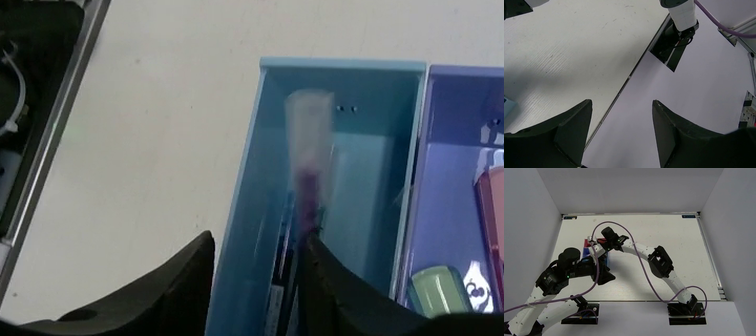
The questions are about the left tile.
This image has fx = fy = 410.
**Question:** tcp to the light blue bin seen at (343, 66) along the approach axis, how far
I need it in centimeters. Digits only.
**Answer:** 7.5

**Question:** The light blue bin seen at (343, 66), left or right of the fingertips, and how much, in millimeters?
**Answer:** 36 right

